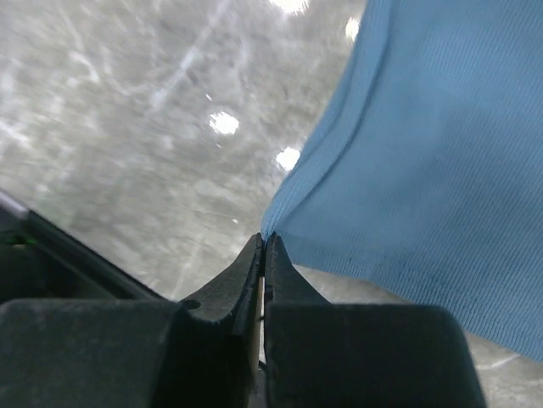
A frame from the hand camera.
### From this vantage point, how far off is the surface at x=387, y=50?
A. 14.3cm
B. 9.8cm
A.

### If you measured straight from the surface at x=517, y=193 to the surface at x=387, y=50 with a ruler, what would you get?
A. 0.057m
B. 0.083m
B.

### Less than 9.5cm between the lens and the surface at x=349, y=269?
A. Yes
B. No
B.

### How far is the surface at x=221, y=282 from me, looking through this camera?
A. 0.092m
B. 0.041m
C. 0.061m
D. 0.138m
A.

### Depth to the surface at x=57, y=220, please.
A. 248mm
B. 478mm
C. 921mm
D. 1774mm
A.

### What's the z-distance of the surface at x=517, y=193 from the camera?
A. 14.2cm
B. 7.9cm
A.

